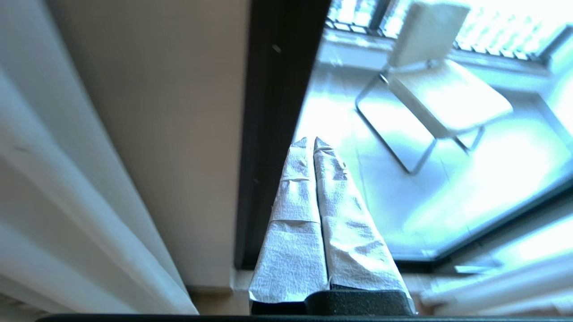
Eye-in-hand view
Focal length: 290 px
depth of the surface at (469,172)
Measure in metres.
That's 1.855 m.
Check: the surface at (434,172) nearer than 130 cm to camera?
nope
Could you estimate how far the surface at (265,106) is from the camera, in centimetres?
The surface at (265,106) sits about 52.9 cm away.
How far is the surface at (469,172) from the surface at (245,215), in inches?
Approximately 65.0 in.
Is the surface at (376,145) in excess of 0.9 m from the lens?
yep
